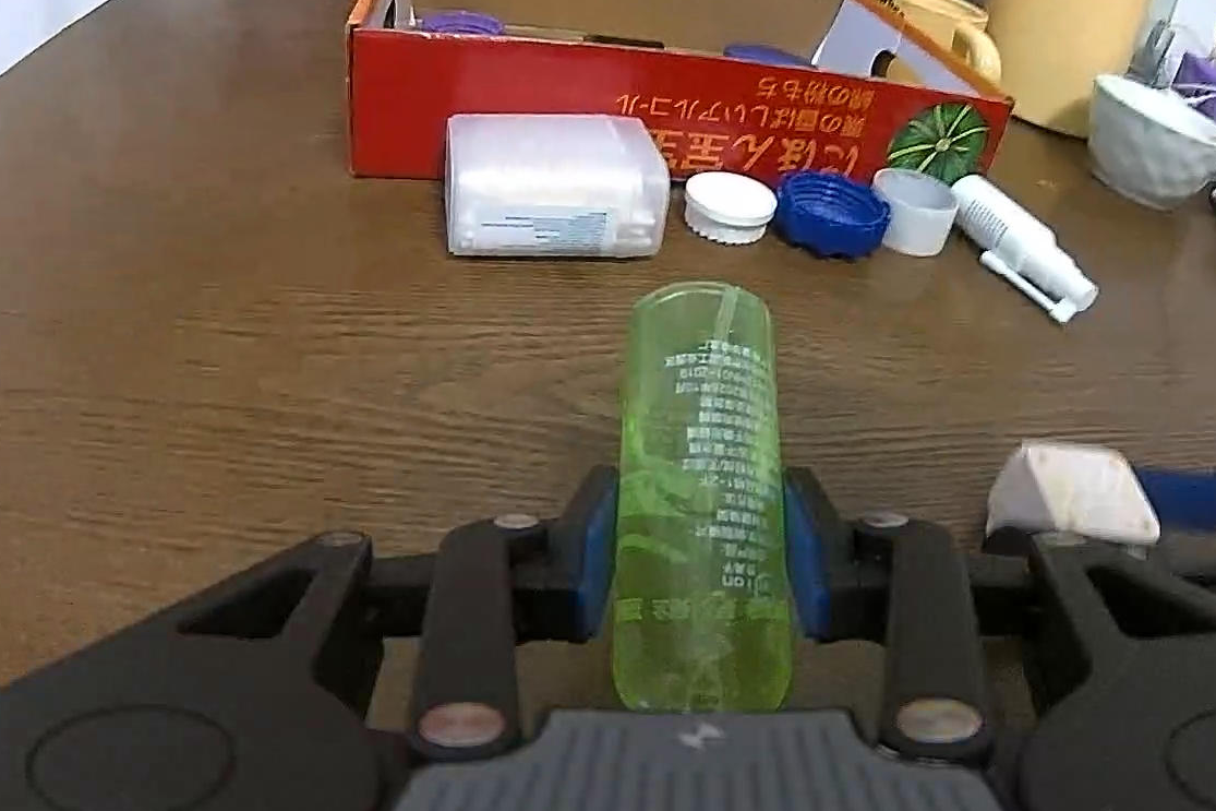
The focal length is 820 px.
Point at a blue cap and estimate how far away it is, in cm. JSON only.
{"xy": [831, 211], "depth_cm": 36.4}
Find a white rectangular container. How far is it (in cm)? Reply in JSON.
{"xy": [551, 183], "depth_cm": 29.7}
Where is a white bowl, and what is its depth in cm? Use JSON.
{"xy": [1151, 143], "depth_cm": 49.6}
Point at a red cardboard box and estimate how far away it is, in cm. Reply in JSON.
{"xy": [600, 105], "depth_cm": 34.6}
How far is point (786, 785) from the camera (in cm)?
5.2
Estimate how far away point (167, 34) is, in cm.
45.0
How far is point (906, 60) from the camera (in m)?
0.497
